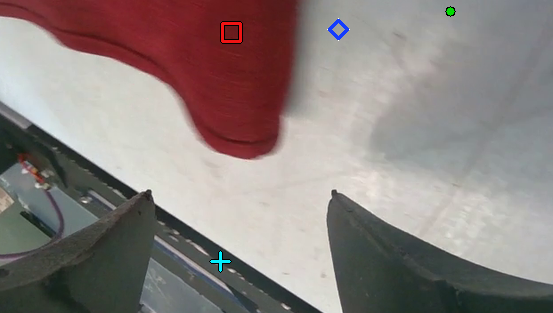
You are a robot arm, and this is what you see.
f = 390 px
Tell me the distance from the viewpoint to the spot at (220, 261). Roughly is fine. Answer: 33 cm
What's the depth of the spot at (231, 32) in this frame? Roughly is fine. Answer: 12 cm
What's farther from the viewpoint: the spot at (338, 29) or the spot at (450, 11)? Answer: the spot at (338, 29)
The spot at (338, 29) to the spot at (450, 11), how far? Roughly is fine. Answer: 3 cm
